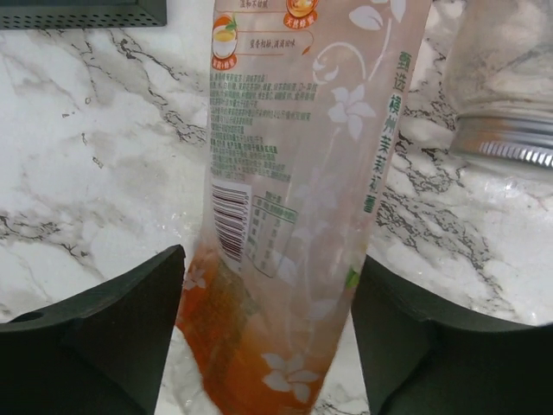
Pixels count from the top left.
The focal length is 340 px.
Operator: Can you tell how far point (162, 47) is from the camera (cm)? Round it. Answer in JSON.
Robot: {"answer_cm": 15}
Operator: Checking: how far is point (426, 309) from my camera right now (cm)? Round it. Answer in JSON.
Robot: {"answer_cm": 8}
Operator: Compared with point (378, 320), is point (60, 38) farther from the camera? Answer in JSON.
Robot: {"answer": true}
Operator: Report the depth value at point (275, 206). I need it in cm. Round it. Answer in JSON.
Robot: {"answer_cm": 11}
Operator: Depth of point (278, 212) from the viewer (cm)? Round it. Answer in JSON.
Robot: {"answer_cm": 11}
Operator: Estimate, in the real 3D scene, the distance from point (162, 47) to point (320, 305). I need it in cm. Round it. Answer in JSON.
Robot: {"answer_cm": 13}
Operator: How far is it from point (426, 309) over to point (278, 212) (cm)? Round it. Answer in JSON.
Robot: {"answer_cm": 5}
